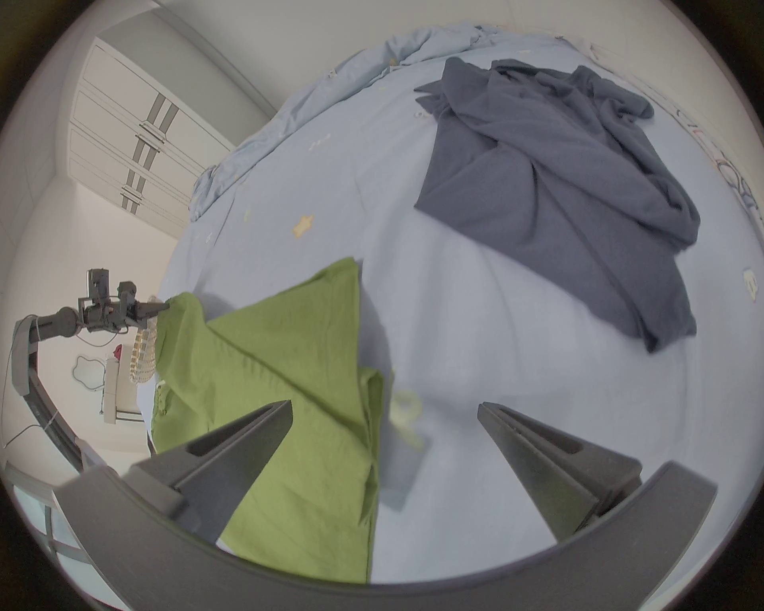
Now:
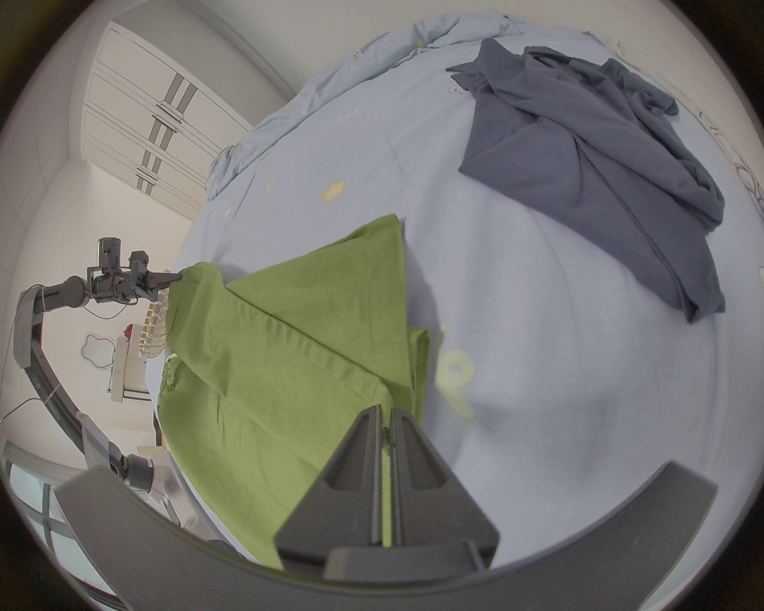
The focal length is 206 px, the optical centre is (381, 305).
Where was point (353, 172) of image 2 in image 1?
[320, 206]
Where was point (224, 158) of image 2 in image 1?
[206, 178]
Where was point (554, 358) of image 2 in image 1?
[496, 396]
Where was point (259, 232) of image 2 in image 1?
[238, 264]
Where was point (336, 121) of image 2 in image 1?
[309, 147]
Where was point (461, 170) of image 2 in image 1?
[417, 206]
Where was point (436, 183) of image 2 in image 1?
[393, 221]
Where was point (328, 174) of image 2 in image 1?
[298, 206]
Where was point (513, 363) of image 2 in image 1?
[457, 401]
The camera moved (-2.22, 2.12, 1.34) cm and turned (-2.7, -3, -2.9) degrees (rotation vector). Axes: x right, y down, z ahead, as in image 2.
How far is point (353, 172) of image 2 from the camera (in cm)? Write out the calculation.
In image 1: (320, 206)
Lens distortion: too large to triangulate
Depth by eye ≈ 21.4 cm
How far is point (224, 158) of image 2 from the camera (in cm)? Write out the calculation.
In image 1: (206, 178)
Lens distortion: too large to triangulate
Depth by eye ≈ 75.8 cm
